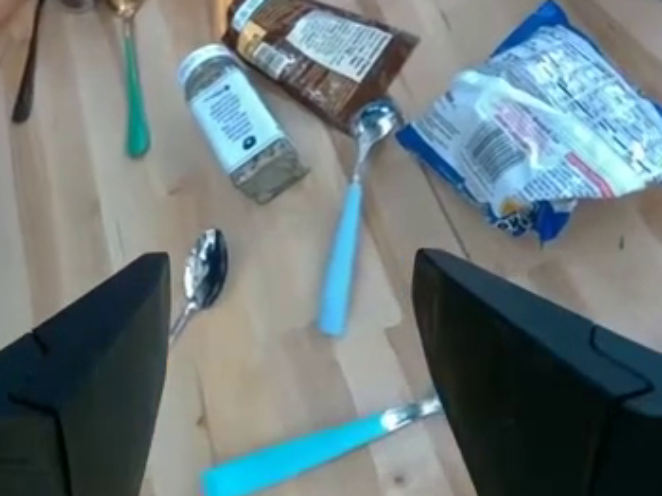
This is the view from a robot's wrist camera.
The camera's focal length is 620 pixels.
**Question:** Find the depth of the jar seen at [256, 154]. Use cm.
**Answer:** 37

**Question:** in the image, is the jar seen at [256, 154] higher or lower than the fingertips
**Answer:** higher

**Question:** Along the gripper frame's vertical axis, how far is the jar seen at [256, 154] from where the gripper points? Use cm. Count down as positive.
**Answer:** 6

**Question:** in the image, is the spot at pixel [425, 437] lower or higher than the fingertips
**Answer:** lower

